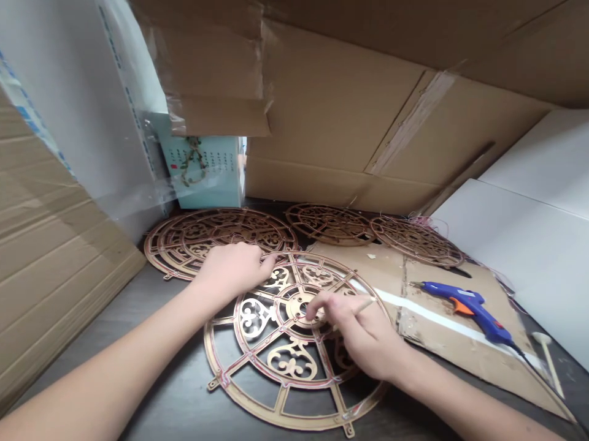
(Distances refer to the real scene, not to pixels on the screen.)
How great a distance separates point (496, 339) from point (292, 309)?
315 millimetres

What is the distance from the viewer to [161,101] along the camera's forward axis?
0.338 meters

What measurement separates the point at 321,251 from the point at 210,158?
1.136ft

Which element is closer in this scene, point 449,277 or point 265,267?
point 265,267

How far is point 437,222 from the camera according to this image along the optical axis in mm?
647

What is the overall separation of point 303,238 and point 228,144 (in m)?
0.300

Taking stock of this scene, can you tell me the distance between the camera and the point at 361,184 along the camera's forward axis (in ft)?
1.937

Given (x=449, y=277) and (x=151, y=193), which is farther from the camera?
(x=449, y=277)

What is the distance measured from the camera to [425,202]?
0.644 meters

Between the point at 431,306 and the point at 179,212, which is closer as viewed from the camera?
the point at 431,306

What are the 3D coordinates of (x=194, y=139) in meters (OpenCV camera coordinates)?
(-0.184, -0.199, 0.367)

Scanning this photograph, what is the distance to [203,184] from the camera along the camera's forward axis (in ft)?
1.432

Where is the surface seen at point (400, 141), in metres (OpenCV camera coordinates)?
(0.257, -0.255, 0.473)

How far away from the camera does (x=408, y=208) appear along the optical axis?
0.665m

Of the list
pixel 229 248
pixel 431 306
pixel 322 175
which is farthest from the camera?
pixel 322 175

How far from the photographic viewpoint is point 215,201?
47.9 cm

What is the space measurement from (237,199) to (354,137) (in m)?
0.345

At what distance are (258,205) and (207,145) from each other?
0.225 m

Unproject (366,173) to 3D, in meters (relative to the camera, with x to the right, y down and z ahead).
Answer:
(0.204, -0.176, 0.553)

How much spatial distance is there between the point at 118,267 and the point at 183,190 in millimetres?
217

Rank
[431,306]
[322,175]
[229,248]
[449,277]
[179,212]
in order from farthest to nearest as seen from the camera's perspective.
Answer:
[322,175] → [179,212] → [449,277] → [431,306] → [229,248]

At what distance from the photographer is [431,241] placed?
1.805 ft

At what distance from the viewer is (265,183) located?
0.581 meters
